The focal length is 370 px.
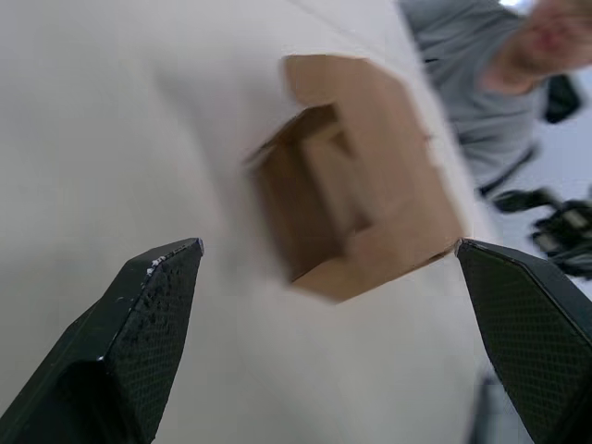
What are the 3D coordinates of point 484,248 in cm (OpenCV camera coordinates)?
(4.6, 0.7, 9.0)

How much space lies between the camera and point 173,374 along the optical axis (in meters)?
0.08

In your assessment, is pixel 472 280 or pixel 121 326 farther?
pixel 472 280

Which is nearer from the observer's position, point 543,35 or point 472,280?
point 472,280

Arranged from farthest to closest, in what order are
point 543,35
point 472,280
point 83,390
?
point 543,35 → point 472,280 → point 83,390

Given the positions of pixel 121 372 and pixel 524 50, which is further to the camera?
pixel 524 50

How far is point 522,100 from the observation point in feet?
2.78

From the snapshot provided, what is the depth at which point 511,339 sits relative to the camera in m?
0.07

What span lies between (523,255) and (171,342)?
7.9cm

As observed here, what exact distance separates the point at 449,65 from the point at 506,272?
3.171ft

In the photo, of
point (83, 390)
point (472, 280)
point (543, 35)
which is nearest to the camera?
point (83, 390)

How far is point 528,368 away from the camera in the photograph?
0.228 ft

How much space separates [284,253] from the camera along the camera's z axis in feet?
0.62

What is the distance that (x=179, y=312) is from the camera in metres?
0.08

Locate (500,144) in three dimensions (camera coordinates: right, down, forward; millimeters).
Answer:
(491, -183, 871)

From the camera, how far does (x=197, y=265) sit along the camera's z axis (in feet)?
0.32

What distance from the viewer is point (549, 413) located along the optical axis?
6.4cm

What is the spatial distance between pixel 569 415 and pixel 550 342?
0.01 metres

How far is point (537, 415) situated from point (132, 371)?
7.4 cm

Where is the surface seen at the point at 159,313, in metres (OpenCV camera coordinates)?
(-0.027, 0.018, 0.071)

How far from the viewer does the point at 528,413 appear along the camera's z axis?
7.0cm

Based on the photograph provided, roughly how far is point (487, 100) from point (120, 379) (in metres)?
0.98
